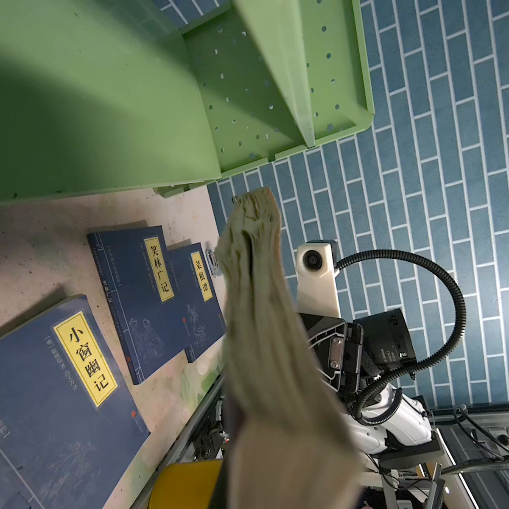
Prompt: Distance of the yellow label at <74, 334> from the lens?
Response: The depth is 28.6 centimeters.

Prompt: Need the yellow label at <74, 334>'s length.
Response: Best guess, 9.0 centimeters.

